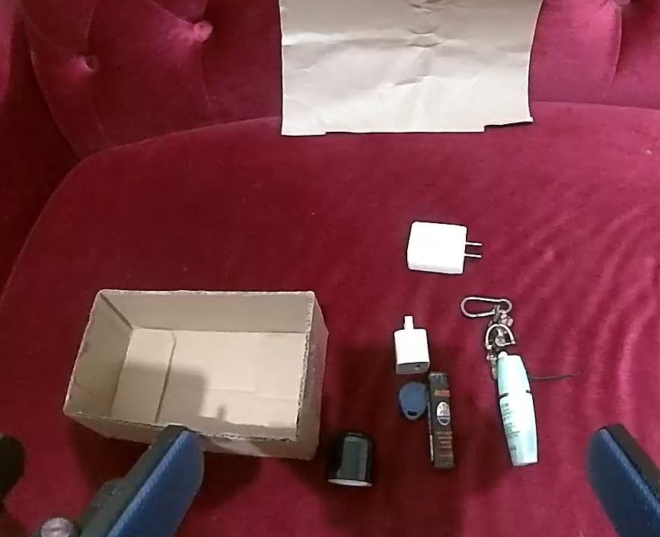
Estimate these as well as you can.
The spot at (90, 347) and the spot at (1, 366): how much farther off is the second one?
(1) 36 mm (2) 174 mm (3) 80 mm
3
Depth estimate for the spot at (90, 106), please.
(1) 620 mm (2) 1036 mm (3) 1732 mm
1
how far away is the spot at (562, 183) from the camera in this shot
(1) 457 mm (2) 959 mm (3) 218 mm
1
what's the real distance the spot at (1, 366) to the spot at (71, 433)
(1) 91 mm (2) 29 mm (3) 162 mm (4) 52 mm
3
Going by depth from the camera, is the spot at (71, 433) the nearer one relative to the spot at (476, 476)?
(1) No (2) Yes
1
